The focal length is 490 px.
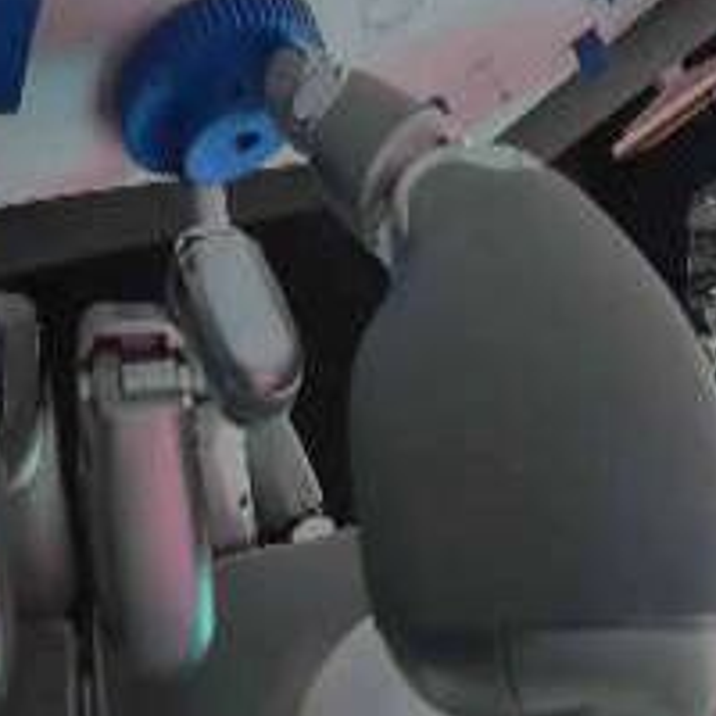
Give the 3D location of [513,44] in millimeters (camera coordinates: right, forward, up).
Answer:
(80, 213, 123)

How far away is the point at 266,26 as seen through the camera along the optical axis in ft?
0.321

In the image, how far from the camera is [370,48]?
0.152m

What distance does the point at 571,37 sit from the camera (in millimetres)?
238

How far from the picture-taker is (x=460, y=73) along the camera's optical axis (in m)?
0.212

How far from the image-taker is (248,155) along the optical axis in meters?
0.122

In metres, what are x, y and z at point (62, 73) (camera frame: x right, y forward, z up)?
(-0.068, 0.089, 0.050)

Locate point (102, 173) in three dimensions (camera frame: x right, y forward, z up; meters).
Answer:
(-0.081, 0.133, 0.044)

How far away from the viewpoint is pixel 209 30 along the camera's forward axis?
92mm

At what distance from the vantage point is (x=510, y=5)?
0.568ft

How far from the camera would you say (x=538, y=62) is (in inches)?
10.02

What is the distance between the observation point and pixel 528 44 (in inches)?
8.68
